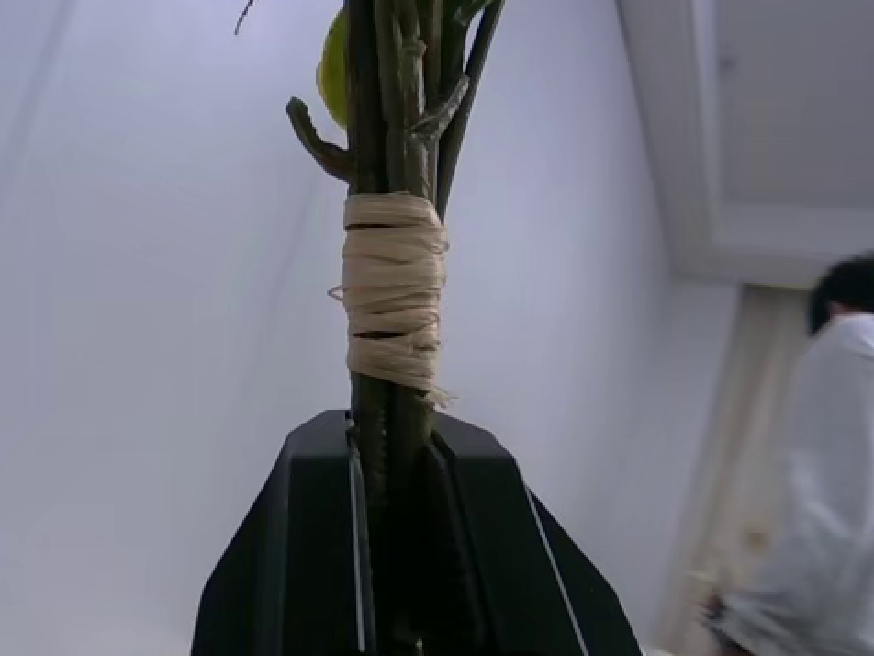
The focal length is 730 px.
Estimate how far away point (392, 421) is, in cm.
8.6
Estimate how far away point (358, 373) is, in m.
0.088
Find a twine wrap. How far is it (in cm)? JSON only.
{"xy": [393, 287], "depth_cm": 8.7}
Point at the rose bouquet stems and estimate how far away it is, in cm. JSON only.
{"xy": [390, 498], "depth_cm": 8.5}
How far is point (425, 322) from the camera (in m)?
0.087
